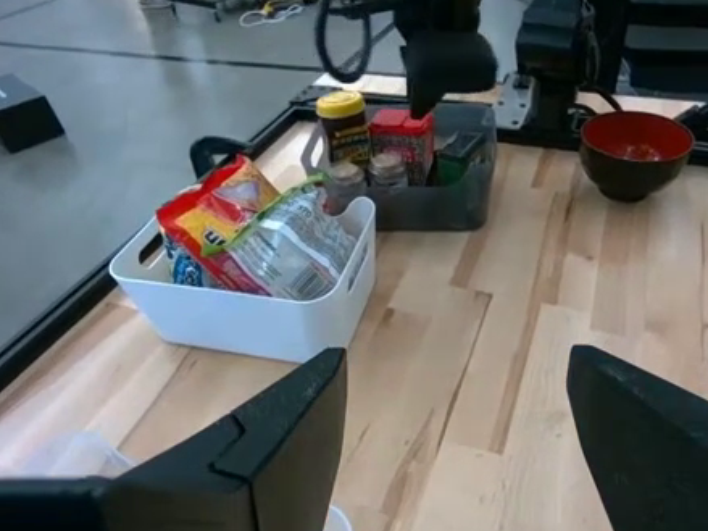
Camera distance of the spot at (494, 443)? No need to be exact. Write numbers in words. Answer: fourteen inches
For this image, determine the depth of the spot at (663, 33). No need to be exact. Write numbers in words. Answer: thirty-eight inches
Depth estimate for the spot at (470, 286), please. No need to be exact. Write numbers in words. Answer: nineteen inches
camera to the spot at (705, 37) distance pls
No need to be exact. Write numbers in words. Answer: thirty-seven inches
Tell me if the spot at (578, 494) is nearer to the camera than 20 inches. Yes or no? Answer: yes
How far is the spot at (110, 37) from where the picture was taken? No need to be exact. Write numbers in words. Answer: one hundred seventy-three inches
